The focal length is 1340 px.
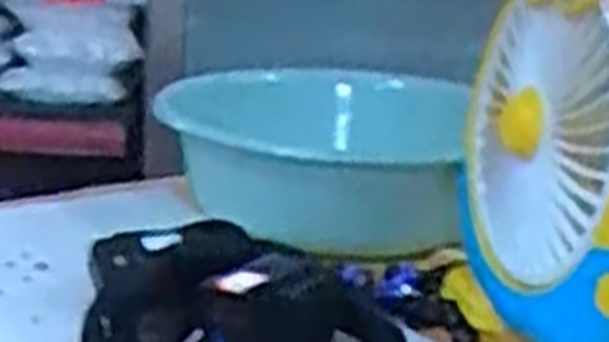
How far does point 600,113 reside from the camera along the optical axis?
2.392 ft

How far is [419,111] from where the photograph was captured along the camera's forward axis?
112.5 cm

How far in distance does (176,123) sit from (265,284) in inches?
12.30

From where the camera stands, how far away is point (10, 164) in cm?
166.0

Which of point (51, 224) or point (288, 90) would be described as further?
point (288, 90)

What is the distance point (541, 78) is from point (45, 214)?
1.306 feet

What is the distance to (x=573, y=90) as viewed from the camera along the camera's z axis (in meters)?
0.745

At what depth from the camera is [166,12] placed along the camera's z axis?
1.526m

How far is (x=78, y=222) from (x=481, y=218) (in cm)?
30.8

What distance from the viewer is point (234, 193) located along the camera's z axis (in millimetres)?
987

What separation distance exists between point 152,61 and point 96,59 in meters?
0.069

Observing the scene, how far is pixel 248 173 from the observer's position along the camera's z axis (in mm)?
988

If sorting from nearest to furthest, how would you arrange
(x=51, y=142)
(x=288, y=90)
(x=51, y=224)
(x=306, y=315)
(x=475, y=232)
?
(x=306, y=315)
(x=475, y=232)
(x=51, y=224)
(x=288, y=90)
(x=51, y=142)

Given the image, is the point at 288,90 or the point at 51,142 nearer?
the point at 288,90

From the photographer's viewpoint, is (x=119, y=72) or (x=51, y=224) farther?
(x=119, y=72)

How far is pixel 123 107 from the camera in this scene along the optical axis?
64.03 inches

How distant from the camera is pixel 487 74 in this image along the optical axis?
0.833 meters

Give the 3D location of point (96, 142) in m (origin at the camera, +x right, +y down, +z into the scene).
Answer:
(-0.262, -0.036, 1.674)

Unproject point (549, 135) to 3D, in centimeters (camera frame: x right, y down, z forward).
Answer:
(13.5, -2.0, 75.2)

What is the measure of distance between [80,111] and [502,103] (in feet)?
3.042

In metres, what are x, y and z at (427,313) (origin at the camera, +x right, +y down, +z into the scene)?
(0.078, 0.091, 0.861)

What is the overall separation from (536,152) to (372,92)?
1.141 ft

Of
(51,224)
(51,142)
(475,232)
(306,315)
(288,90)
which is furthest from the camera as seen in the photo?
(51,142)
